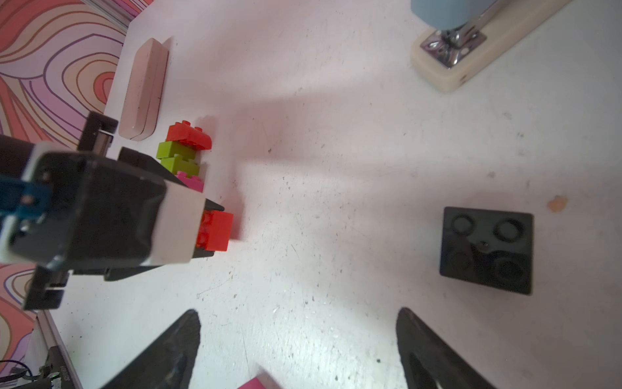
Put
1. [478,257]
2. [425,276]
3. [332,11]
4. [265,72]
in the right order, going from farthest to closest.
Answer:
[265,72] > [332,11] > [425,276] > [478,257]

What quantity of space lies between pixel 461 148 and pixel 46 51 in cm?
86.3

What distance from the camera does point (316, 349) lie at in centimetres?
15.4

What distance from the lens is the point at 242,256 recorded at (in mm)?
206

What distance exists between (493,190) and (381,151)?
6.5 centimetres

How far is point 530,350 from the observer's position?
0.106m

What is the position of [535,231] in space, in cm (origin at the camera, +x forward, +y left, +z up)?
(11.3, -10.8, -1.7)

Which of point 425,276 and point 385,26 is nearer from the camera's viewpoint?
point 425,276

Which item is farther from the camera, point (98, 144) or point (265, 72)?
point (265, 72)

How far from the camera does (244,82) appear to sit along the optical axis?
25.9 cm

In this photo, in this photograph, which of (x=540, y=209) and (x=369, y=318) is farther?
(x=369, y=318)

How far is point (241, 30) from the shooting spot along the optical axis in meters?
0.286

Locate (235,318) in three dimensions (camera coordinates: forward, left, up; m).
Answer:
(0.197, 0.069, -0.105)

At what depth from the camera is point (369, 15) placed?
0.187 m

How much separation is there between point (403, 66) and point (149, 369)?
20.2 cm

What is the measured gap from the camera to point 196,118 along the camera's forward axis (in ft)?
0.985

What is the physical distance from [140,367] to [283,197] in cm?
14.2

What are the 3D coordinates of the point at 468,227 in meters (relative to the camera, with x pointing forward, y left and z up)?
(0.110, -0.075, -0.015)

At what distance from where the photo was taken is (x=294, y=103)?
0.688 feet

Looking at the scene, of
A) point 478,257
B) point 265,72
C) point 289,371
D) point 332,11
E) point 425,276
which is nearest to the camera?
point 478,257

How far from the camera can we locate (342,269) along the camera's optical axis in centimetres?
15.6

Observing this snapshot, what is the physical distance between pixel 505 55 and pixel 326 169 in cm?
12.3

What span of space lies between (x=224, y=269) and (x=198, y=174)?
4.74 inches
